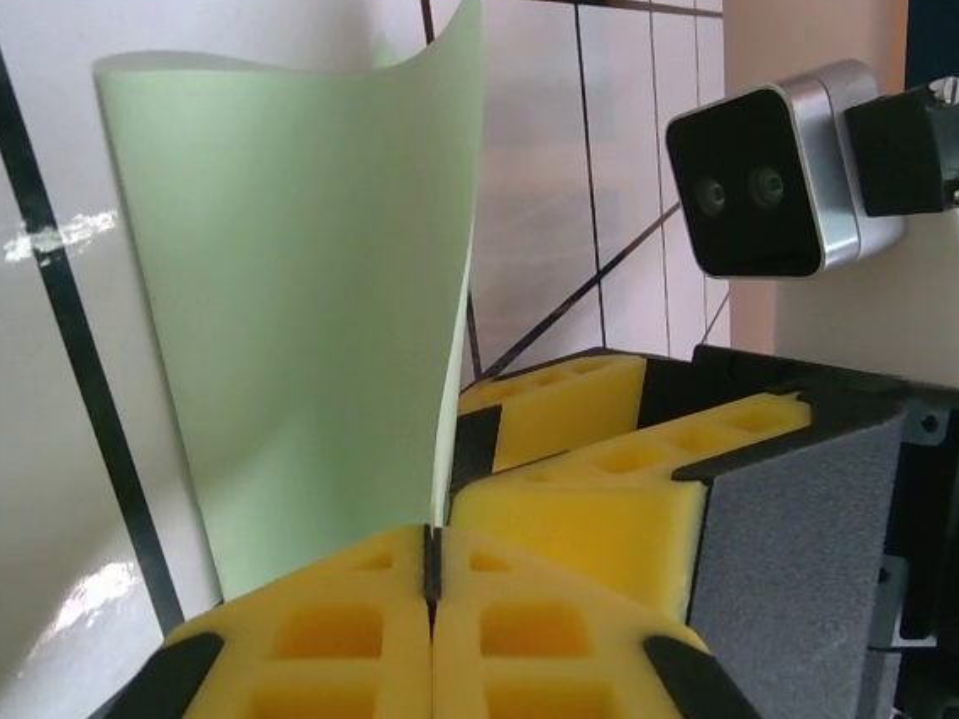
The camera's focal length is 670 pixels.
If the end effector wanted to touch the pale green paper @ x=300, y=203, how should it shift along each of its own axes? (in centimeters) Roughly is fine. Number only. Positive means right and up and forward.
-2, 4, 5

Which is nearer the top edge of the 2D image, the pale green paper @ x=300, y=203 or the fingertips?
the pale green paper @ x=300, y=203

